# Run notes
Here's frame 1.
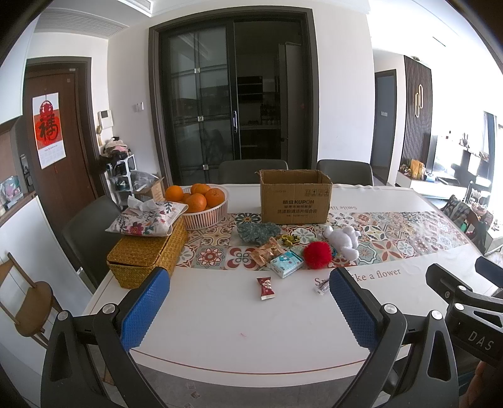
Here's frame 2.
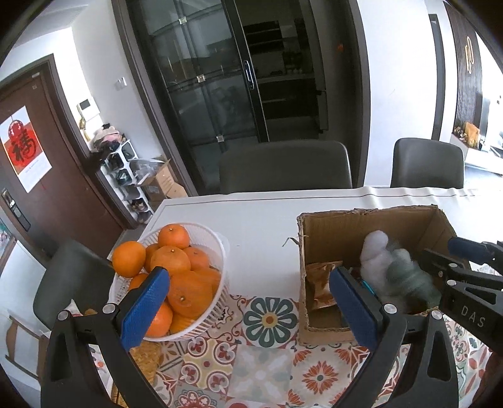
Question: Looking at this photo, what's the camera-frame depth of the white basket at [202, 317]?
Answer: about 244 mm

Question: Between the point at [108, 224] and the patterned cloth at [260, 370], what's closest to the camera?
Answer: the patterned cloth at [260, 370]

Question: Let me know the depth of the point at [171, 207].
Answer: about 593 mm

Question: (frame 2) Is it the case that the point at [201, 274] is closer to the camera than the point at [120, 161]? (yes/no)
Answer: yes

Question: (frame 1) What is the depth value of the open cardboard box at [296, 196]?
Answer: about 600 mm

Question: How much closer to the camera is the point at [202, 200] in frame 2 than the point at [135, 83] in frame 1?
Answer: 788 mm

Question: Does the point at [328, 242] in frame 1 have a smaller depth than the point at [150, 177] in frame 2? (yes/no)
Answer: yes

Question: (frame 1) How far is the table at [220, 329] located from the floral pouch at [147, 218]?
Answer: about 338 mm

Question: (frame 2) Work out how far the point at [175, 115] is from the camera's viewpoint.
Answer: about 1312 mm

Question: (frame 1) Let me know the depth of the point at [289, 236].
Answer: about 567 mm

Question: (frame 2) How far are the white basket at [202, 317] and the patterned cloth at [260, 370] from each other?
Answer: about 131 mm

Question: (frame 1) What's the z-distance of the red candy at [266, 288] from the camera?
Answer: about 413 mm

